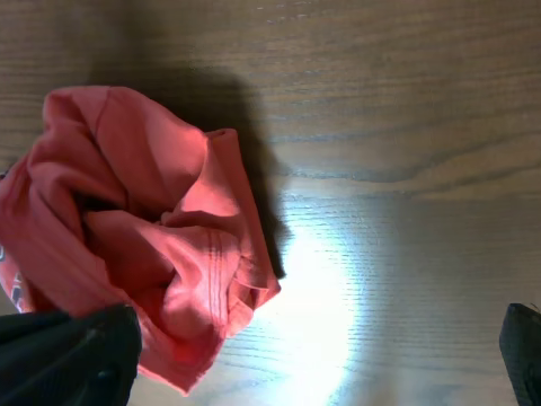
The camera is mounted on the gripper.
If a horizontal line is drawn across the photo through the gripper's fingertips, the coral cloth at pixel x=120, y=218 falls above it.
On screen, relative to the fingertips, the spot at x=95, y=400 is lower.
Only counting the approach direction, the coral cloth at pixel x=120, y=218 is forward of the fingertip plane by 14.8 cm.
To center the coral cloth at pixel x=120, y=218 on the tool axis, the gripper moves 13.6 cm to the left and 4.2 cm down.
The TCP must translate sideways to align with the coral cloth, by 13.6 cm to the left.
